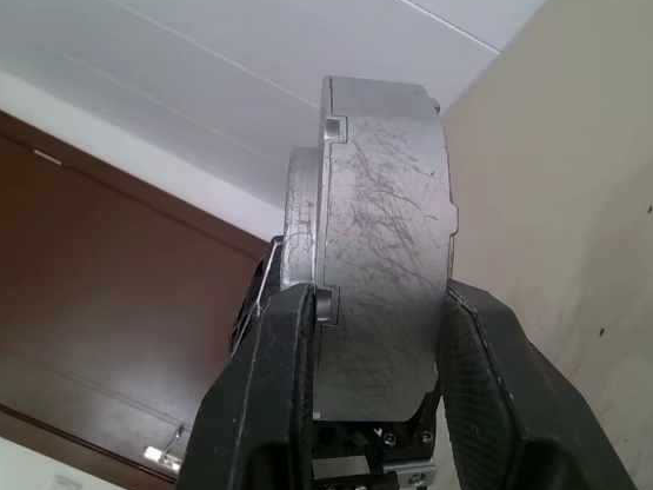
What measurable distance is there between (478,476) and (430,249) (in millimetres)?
41

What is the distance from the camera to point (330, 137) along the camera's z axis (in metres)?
0.10

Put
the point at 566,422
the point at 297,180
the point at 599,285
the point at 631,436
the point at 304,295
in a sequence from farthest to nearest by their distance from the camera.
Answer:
the point at 599,285, the point at 631,436, the point at 297,180, the point at 304,295, the point at 566,422

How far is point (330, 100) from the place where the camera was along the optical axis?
0.350ft

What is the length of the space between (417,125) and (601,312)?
20.2 cm

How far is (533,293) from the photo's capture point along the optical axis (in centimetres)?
32.2

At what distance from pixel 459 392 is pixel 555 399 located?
0.02 m

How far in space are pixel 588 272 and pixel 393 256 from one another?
229 millimetres

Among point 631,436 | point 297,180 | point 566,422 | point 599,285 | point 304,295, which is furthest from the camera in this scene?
point 599,285

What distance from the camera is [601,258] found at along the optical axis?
264 mm

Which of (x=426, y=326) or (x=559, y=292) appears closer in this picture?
(x=426, y=326)

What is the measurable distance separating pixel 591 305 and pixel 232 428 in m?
0.25

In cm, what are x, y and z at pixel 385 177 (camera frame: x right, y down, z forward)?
(1.2, -1.4, 9.4)

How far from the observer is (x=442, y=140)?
100mm

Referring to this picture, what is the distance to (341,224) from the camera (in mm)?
91

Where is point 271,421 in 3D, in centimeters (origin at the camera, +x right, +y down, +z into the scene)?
(-0.7, 2.3, 6.0)

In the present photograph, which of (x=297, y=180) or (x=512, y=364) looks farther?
(x=297, y=180)

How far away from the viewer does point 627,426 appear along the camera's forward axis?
0.20m

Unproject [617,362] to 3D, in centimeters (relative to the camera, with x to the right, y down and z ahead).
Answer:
(14.0, 5.7, 22.0)

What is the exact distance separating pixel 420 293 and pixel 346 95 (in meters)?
0.05

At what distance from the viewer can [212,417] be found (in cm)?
6.2

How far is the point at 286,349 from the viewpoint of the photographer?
0.230 ft

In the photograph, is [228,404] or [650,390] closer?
[228,404]
